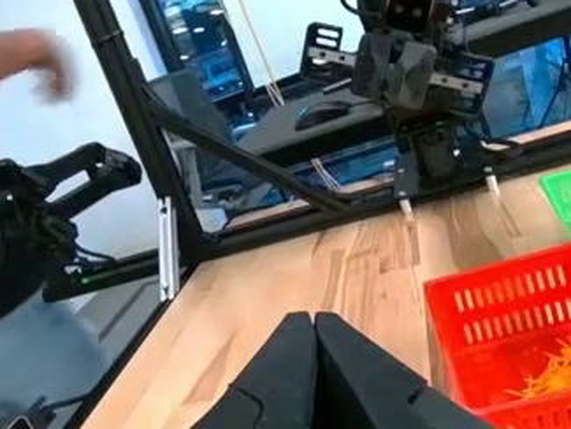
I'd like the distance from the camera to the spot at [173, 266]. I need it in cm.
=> The depth is 76.9 centimeters.
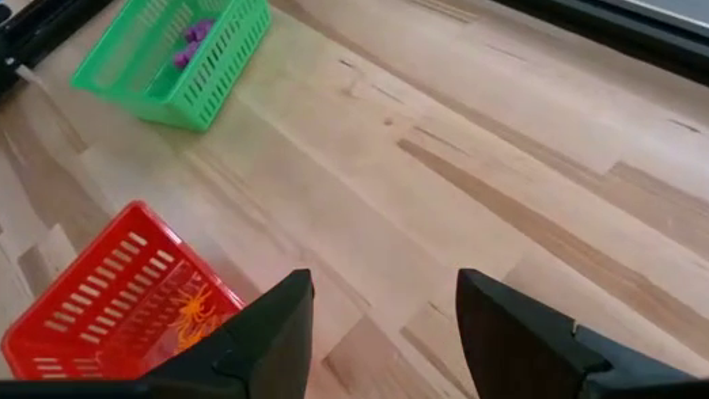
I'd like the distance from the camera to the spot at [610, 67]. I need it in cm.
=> The depth is 28.6 centimeters.
